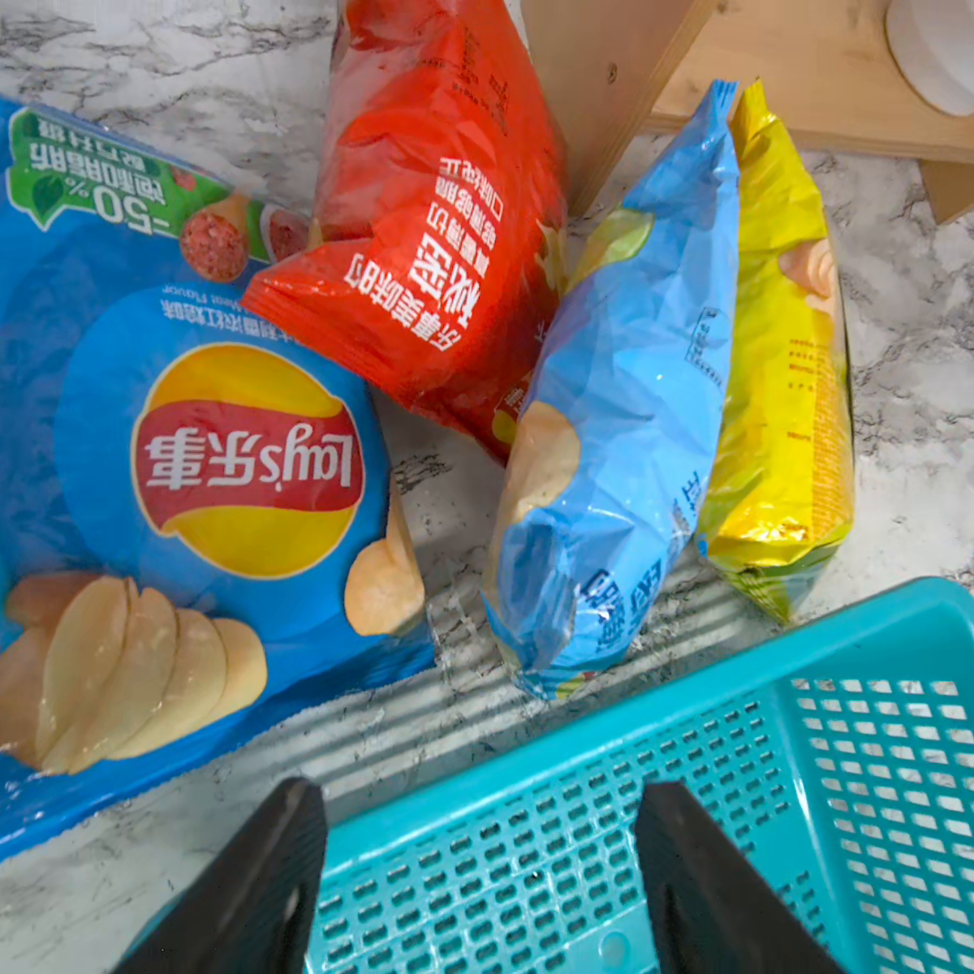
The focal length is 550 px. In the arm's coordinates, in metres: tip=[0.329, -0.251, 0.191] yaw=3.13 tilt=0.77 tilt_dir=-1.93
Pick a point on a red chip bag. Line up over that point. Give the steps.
Red chip bag: pixel (420, 289)
Where the gripper would land: (362, 704)
Gap right in the image: about 0.000 m
Gap up in the image: about 0.138 m
Image right, in the arm's axes = (cos(yaw), sin(yaw)) = (cos(3.13), sin(3.13)) = (-1.000, 0.012)
Image up, in the arm's axes = (-sin(yaw), cos(yaw)) = (-0.012, -1.000)
Move = gap right * image right + gap up * image up = 0.000 * (-1.000, 0.012) + 0.138 * (-0.012, -1.000) = (-0.002, -0.138) m
New position = tip + move = (0.329, -0.251) + (-0.002, -0.138) = (0.327, -0.389) m
Distance to move = sqrt((-0.002)^2 + (-0.138)^2) = 0.138 m
Lined up already (within 0.02 m)? 0.138 >= 0.02, so no
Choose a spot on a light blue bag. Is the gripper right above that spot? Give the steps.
Light blue bag: pixel (620, 420)
Where the gripper would land: (362, 704)
Gap right in the image: about 0.058 m
Gap up in the image: about 0.089 m
Image right, in the arm's axes = (cos(yaw), sin(yaw)) = (cos(3.13), sin(3.13)) = (-1.000, 0.012)
Image up, in the arm's axes = (-sin(yaw), cos(yaw)) = (-0.012, -1.000)
Move = gap right * image right + gap up * image up = 0.058 * (-1.000, 0.012) + 0.089 * (-0.012, -1.000) = (-0.059, -0.088) m
New position = tip + move = (0.329, -0.251) + (-0.059, -0.088) = (0.270, -0.339) m
Distance to move = sqrt((-0.059)^2 + (-0.088)^2) = 0.106 m
Lined up (within 0.02 m)? 0.106 >= 0.02, so no
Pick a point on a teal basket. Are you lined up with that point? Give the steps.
Teal basket: pixel (853, 745)
Where the gripper would land: (362, 704)
Gap right in the image: about 0.254 m
Gap up in the image: about -0.024 m
Image right, in the arm's axes = (cos(yaw), sin(yaw)) = (cos(3.13), sin(3.13)) = (-1.000, 0.012)
Image up, in the arm's axes = (-sin(yaw), cos(yaw)) = (-0.012, -1.000)
Move = gap right * image right + gap up * image up = 0.254 * (-1.000, 0.012) + (-0.024) * (-0.012, -1.000) = (-0.254, 0.027) m
New position = tip + move = (0.329, -0.251) + (-0.254, 0.027) = (0.075, -0.224) m
Distance to move = sqrt((-0.254)^2 + 0.027^2) = 0.255 m
Lined up (within 0.02 m)? 0.255 >= 0.02, so no
